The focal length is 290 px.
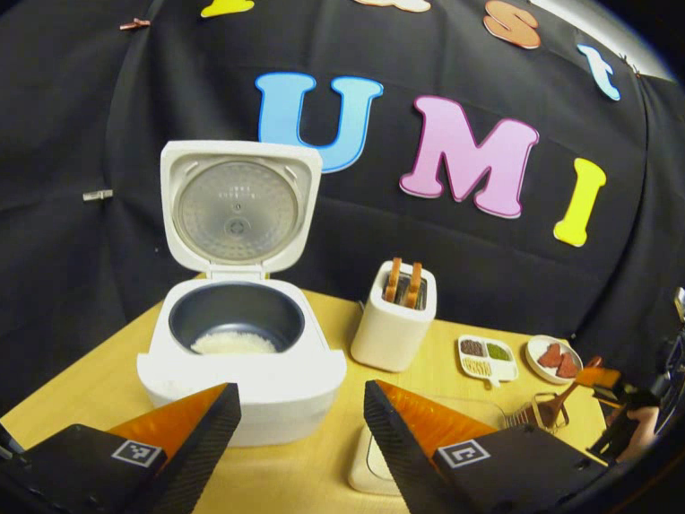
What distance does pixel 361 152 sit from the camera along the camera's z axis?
0.665 metres

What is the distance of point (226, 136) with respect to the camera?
664 millimetres

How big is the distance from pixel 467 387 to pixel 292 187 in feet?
1.800

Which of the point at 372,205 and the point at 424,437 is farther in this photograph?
the point at 372,205

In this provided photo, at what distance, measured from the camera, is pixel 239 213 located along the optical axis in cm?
42.0

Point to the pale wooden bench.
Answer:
(280, 501)

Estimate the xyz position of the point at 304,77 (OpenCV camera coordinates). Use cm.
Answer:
(-7.7, -52.3, 59.8)

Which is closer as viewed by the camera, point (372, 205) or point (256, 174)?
point (256, 174)

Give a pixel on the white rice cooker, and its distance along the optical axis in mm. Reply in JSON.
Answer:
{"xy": [242, 359], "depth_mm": 255}

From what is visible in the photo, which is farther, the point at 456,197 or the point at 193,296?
the point at 456,197

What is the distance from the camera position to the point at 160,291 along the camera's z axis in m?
0.827

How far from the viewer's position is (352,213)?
719mm

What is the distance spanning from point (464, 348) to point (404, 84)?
2.398 feet

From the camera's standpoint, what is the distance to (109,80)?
48.5 cm

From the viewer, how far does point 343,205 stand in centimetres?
71.3

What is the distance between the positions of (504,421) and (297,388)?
459 mm

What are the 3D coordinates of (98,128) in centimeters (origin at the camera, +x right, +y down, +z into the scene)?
(-71.0, -45.1, 53.9)

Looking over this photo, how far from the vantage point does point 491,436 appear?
7.6 cm

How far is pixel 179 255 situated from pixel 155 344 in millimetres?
181
